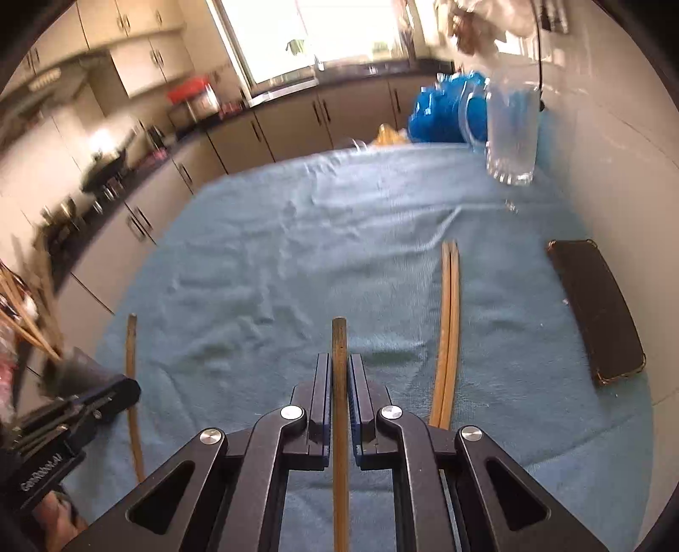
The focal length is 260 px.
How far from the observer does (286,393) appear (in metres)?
0.195

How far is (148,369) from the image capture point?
0.240 m

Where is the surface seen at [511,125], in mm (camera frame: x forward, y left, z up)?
(238, -240, 228)

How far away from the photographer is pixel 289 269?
0.281 meters

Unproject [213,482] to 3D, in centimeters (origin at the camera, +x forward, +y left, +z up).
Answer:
(5.1, 3.3, -5.2)

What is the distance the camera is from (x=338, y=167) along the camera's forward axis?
1.352 feet

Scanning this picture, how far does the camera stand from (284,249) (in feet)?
1.000

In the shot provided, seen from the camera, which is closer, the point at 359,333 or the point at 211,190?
the point at 359,333

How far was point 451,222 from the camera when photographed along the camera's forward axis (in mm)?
269

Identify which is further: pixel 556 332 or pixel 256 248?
pixel 256 248

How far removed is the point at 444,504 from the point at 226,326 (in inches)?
9.94

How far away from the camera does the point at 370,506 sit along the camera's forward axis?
0.128 m

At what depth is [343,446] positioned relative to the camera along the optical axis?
4.18 inches

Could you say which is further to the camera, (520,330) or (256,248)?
(256,248)

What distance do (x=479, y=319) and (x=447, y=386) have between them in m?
0.067

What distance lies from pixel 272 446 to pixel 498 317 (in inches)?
7.89

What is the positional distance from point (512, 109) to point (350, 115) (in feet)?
3.765
